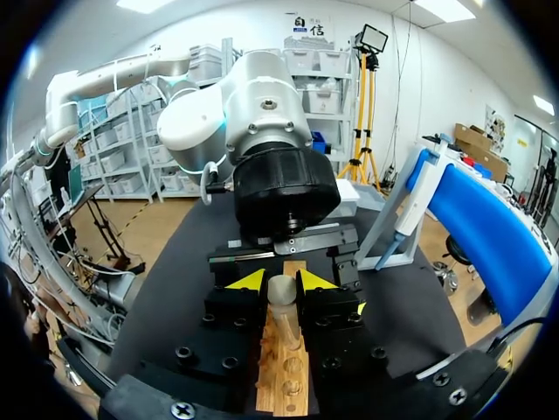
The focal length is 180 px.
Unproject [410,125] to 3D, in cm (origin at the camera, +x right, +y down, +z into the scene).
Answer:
(178.7, -110.7, 195.0)

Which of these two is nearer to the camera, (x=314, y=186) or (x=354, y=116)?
(x=314, y=186)

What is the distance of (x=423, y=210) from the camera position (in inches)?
7.49

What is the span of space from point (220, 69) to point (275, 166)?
83.94 inches

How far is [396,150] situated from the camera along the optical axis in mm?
2159

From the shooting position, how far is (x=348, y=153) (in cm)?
175.5

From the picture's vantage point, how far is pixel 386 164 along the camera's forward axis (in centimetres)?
227.7

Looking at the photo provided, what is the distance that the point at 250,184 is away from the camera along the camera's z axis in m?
0.10

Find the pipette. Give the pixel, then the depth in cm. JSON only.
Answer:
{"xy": [410, 211], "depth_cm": 19.6}

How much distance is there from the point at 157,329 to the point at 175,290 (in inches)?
4.09

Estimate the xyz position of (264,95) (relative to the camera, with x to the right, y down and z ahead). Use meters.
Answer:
(-0.020, -0.113, 0.167)

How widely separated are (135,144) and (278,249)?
2515mm

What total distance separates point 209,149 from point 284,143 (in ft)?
0.42

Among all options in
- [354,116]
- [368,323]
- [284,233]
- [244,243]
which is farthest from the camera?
[354,116]

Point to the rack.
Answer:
(284, 372)

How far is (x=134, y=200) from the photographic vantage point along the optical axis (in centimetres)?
221.2

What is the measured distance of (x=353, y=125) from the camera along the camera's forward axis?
1.56m

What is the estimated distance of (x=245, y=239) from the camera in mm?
156

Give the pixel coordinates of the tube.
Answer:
(281, 293)

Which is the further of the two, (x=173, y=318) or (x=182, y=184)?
(x=182, y=184)
